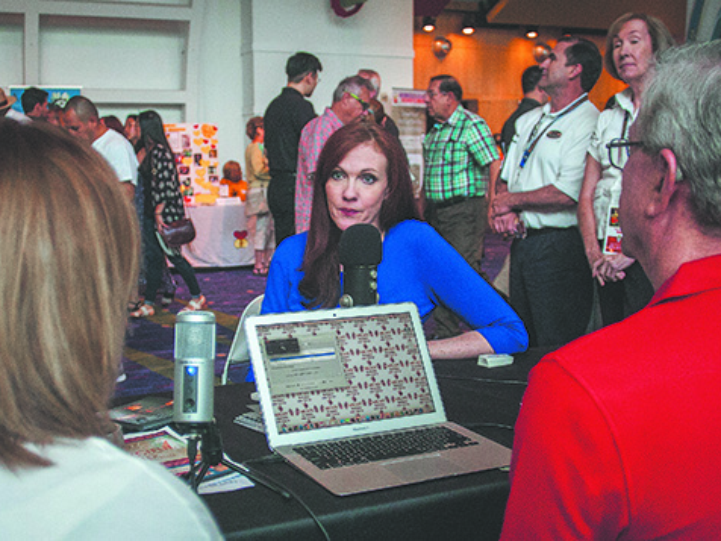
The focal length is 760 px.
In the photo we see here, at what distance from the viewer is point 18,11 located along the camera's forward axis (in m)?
9.05

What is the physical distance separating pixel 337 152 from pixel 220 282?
5.63 metres

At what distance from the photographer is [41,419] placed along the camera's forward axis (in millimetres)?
674

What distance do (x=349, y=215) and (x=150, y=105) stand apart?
339 inches

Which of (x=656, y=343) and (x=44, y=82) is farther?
(x=44, y=82)

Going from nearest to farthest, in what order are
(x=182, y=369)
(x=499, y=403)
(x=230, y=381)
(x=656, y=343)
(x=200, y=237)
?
1. (x=656, y=343)
2. (x=182, y=369)
3. (x=499, y=403)
4. (x=230, y=381)
5. (x=200, y=237)

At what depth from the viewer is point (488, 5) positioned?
46.5 ft

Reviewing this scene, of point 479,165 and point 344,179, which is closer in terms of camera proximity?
point 344,179

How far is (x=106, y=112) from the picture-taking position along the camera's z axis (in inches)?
398

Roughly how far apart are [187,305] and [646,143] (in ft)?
18.2

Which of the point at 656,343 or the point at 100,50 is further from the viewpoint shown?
the point at 100,50

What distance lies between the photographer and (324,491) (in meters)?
1.20

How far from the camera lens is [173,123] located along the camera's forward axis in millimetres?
10063

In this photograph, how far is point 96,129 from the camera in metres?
5.13

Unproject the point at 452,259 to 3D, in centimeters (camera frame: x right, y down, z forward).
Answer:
(27, -3, 226)

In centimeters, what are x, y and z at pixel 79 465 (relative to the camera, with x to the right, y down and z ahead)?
(-25, 17, 66)

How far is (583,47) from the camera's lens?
3.28 m

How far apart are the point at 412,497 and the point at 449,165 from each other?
13.1ft

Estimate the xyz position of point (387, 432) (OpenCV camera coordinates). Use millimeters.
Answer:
(51, 313, 1465)

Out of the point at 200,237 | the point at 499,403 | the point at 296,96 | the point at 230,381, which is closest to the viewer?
the point at 499,403

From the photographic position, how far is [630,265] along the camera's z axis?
2824 millimetres

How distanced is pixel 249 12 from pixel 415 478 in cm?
970

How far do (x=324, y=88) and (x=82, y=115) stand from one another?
5.34m
